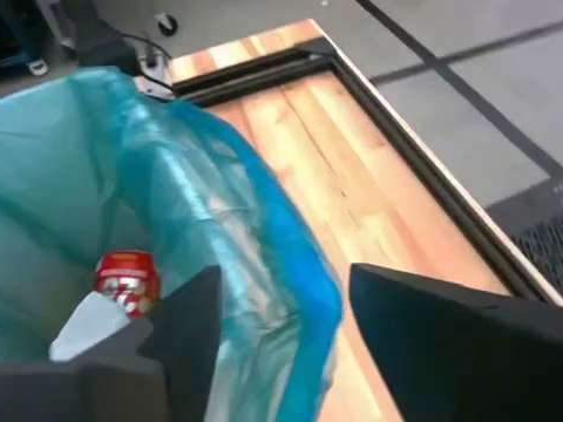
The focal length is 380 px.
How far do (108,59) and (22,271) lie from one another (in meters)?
0.359

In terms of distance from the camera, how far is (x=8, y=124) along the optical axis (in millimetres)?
226

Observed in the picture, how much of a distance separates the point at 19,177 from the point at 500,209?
750 mm

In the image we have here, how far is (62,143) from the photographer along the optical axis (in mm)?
243

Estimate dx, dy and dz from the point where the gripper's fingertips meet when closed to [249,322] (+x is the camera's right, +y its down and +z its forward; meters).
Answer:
(-0.013, 0.022, 0.030)

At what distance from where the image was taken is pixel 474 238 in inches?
18.28

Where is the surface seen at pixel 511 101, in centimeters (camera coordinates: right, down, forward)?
(101.1, -48.4, 175.5)

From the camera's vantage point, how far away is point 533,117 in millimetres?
1679

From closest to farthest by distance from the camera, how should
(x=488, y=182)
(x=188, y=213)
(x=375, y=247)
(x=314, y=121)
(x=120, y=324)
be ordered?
(x=188, y=213) < (x=120, y=324) < (x=375, y=247) < (x=314, y=121) < (x=488, y=182)

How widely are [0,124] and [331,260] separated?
356mm

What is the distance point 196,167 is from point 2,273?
0.190 m

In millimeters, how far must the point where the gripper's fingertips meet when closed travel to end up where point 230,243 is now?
55

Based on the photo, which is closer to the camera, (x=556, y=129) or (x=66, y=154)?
(x=66, y=154)

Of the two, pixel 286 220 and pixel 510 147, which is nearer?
pixel 286 220

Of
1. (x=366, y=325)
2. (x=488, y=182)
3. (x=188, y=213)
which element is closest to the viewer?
(x=366, y=325)

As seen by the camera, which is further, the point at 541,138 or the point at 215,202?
the point at 541,138

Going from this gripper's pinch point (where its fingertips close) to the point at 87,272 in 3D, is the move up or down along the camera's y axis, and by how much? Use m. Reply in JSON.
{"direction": "down", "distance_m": 0.034}

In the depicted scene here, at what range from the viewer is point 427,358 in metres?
0.066

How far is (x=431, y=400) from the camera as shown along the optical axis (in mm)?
65

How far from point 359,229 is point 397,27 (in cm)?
208.6

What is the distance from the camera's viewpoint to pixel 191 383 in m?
0.075

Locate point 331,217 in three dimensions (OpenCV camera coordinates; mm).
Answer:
(64, 9, 505)

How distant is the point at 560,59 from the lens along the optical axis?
6.236 feet

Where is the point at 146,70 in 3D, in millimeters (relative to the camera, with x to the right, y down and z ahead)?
(-257, -265, 697)

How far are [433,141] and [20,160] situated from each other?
1.637 metres

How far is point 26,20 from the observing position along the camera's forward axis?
7.356 feet

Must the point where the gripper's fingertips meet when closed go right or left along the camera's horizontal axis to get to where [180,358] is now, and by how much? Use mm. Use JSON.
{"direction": "left", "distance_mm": 20}
